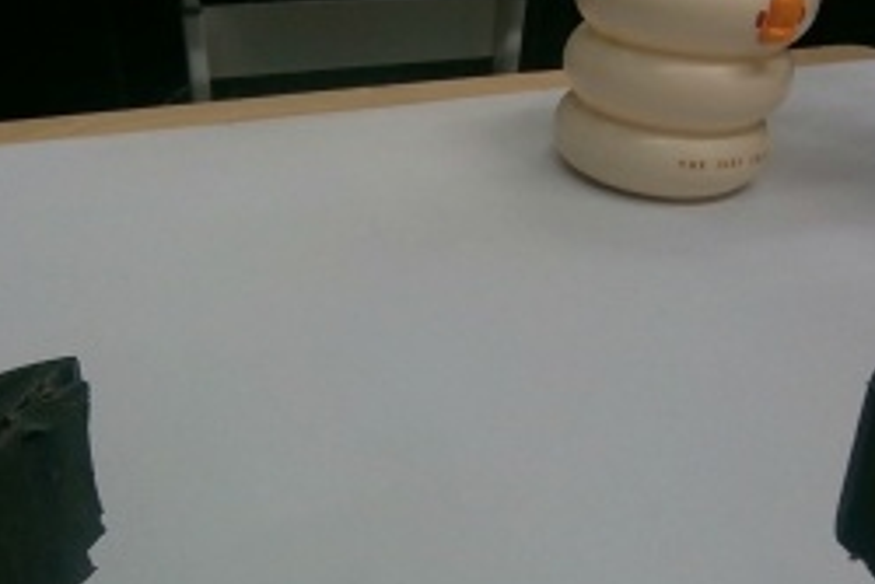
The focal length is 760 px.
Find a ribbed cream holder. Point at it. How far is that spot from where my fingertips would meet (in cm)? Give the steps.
Where the fingertips would meet: pixel (460, 414), depth ≈ 11.4 cm
Ribbed cream holder: pixel (677, 50), depth ≈ 31.4 cm
Forward = object depth − fingertip depth = 31.4 − 11.4 = 20.0 cm
Right of the fingertips ≈ 10.8 cm
Down from the fingertips ≈ -13.8 cm
Total distance = √(forward² + right² + down²) = √(20.0² + 10.8² + (-13.8)²) = 26.6 cm
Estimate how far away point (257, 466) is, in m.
0.210
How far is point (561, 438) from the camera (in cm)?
22.3
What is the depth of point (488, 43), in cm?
188.9
